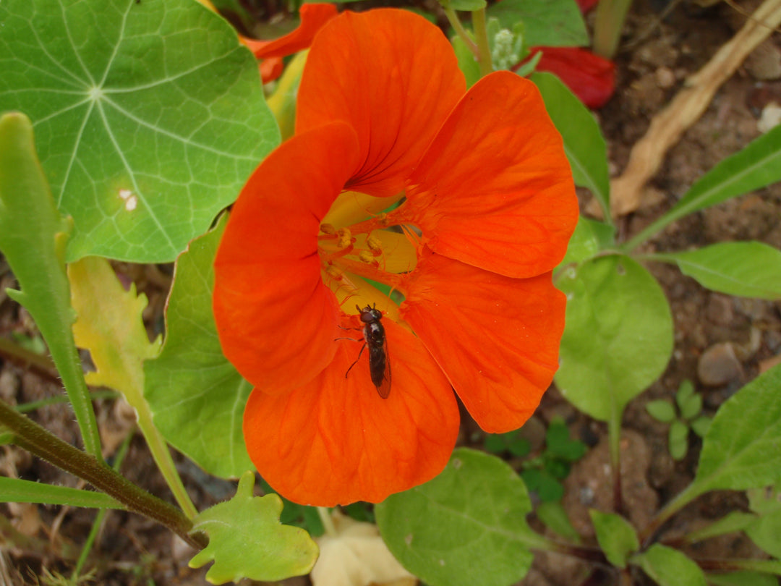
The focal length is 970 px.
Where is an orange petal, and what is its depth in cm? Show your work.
Position in the image: (281, 262)
Opposite edges: (260, 387), (304, 134)
Span in the image = sqrt((304 - 260)^2 + (387 - 134)^2) = 257 px
Actual span ≈ 2.7 cm
Depth = focal length * actual span / span in the image = 970 * 2.7 / 257 = 10.2 cm
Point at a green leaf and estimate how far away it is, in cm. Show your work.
Position in the image: (197, 370)
Opposite edges: (191, 244), (207, 471)
Span in the image = sqrt((207 - 191)^2 + (471 - 244)^2) = 228 px
Actual span ≈ 2.9 cm
Depth = focal length * actual span / span in the image = 970 * 2.9 / 228 = 12.3 cm
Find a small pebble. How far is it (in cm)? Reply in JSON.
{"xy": [719, 365], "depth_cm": 16.0}
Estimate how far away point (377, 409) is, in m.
0.112
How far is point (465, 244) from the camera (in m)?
0.118
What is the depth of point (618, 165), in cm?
17.4
